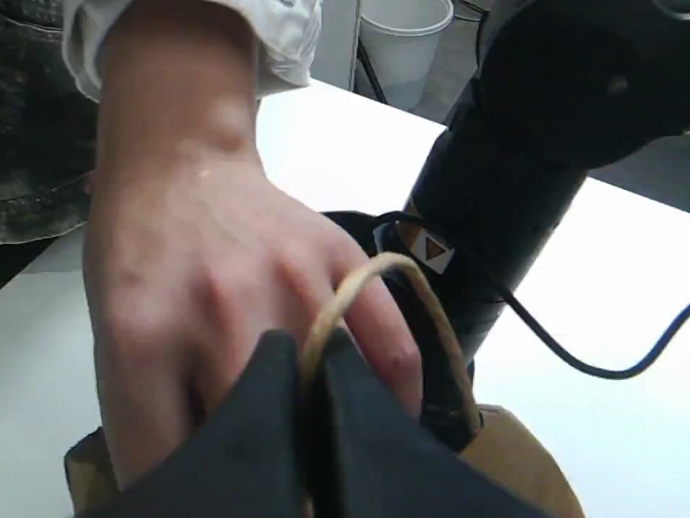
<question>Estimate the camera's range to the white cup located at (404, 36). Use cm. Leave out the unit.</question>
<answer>162.9</answer>
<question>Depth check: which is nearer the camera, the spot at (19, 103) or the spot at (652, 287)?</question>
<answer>spot at (19, 103)</answer>
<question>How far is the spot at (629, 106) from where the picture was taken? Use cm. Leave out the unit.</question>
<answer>19.8</answer>
